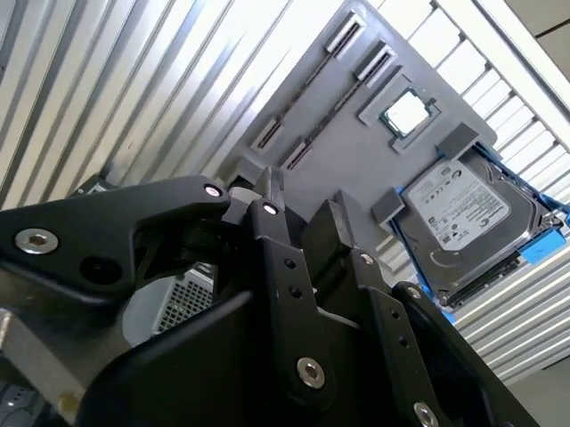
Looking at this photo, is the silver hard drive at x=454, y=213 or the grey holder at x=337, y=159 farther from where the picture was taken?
The grey holder.
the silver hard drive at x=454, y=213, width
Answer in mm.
Probably around 101 mm.
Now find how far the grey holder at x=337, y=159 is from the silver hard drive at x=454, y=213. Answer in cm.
Estimated: 12.5 cm.
